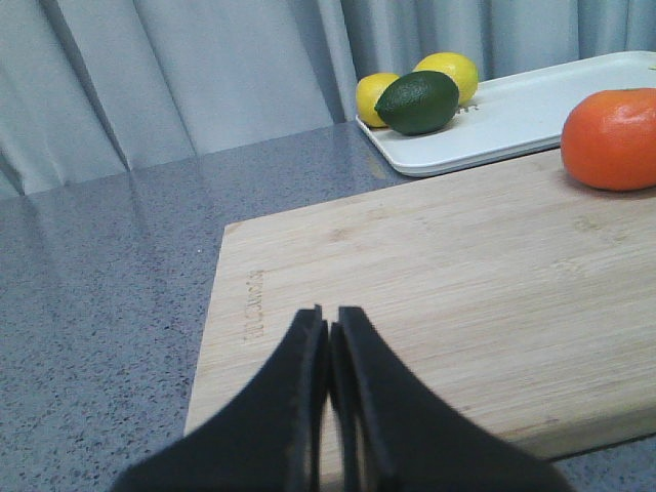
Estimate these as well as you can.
* **distance from camera to the surface at 215,377:** 21.6 cm
* **the surface at 316,448-the surface at 269,141 closer to camera:** the surface at 316,448
* **spatial distance the surface at 223,24 to the surface at 268,53:** 6.2 cm
* **the surface at 514,29 depth:** 69.2 cm
* **line length the surface at 321,303 to the surface at 514,29:** 59.4 cm
* **the surface at 223,24 camera distance:** 61.1 cm
